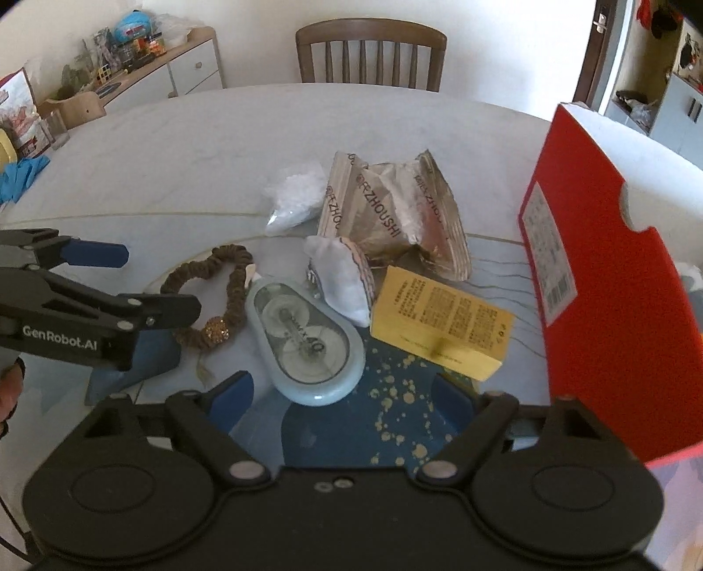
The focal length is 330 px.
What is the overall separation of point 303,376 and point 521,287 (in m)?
0.157

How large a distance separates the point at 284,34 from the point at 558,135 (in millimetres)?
1064

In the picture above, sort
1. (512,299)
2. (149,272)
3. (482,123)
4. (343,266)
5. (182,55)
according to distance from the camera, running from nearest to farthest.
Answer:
1. (343,266)
2. (512,299)
3. (149,272)
4. (482,123)
5. (182,55)

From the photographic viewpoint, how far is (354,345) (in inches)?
6.55

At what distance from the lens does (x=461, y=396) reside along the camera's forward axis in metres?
0.102

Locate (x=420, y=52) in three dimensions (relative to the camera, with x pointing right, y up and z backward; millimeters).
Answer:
(230, 757, -770)

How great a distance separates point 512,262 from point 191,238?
24.4 centimetres

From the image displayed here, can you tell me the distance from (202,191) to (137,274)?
0.326ft

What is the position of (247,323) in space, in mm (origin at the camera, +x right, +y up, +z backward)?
(-58, -14, -189)

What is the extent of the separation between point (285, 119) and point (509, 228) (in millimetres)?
276

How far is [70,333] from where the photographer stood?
0.292ft

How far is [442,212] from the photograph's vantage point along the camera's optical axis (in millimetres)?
195

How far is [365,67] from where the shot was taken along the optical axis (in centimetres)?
85.0

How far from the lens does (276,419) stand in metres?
0.161

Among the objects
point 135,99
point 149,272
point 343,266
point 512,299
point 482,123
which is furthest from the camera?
point 135,99

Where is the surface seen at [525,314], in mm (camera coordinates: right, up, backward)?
(118, -9, -192)

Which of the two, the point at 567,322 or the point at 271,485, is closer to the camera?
the point at 271,485

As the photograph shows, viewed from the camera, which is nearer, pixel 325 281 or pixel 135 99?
pixel 325 281

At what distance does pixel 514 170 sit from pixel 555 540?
1.084 ft

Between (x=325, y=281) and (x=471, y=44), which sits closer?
(x=325, y=281)

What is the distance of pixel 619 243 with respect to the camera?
4.26 inches

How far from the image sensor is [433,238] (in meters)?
0.193

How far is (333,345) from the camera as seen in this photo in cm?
16.8
